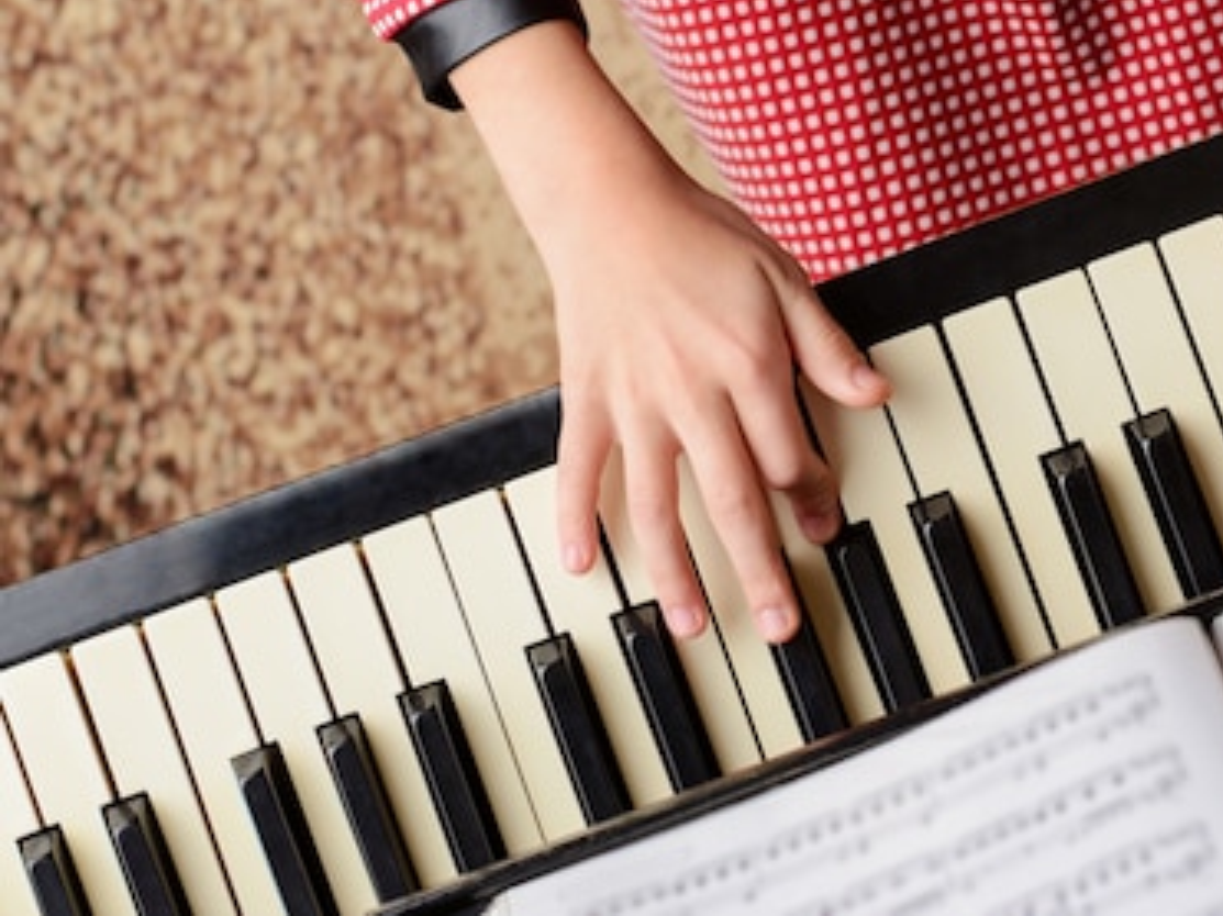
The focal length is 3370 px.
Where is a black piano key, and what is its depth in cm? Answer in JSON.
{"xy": [1092, 535], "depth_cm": 134.2}
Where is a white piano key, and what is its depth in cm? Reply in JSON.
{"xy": [506, 647], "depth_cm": 135.3}
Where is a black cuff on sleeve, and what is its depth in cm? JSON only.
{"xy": [482, 24], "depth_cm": 142.9}
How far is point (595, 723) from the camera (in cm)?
134.5
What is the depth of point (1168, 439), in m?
1.34
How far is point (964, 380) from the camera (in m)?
1.36
